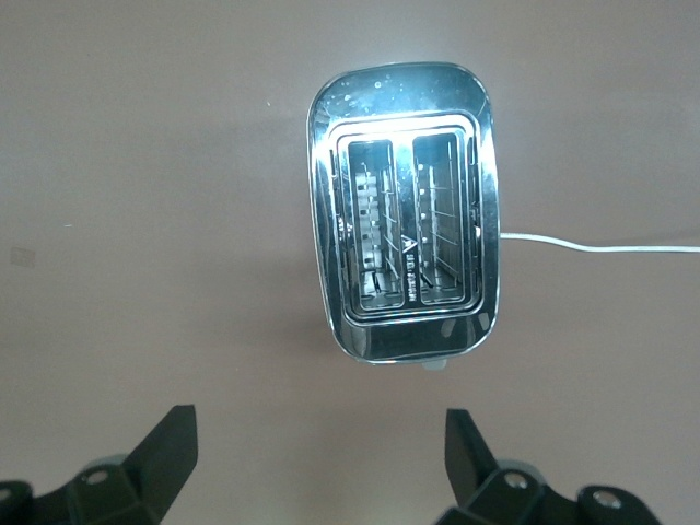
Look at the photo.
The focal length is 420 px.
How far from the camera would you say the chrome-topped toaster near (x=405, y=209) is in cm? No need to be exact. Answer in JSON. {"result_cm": 35}
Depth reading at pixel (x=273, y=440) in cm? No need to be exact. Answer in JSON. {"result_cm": 58}
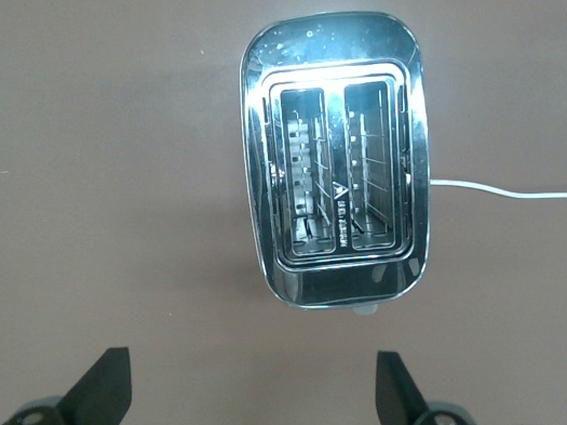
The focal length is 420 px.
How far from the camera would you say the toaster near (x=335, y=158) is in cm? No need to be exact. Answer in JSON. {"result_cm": 35}
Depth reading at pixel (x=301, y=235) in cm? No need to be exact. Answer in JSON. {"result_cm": 44}
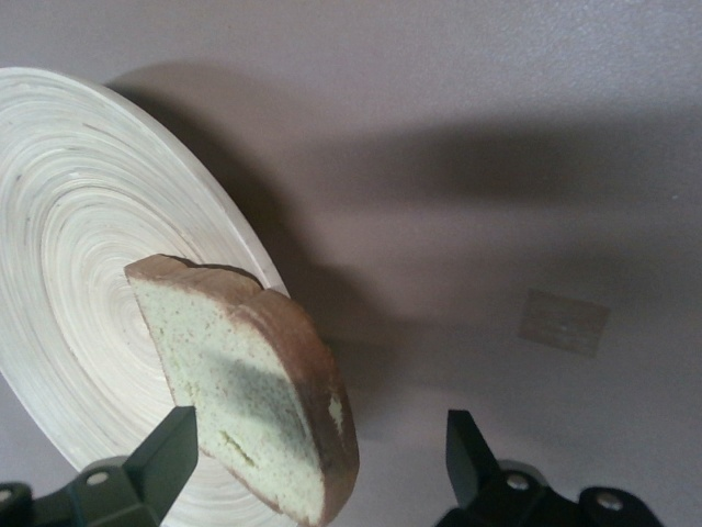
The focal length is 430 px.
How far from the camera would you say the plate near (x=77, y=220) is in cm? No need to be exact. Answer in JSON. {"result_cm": 25}
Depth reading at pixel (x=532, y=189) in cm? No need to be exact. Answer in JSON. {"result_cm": 15}
